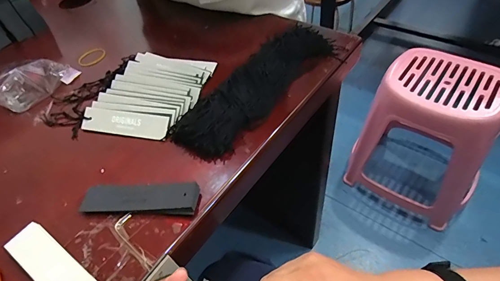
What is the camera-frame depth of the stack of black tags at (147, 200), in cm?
35.3
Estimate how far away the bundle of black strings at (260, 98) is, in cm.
47.2
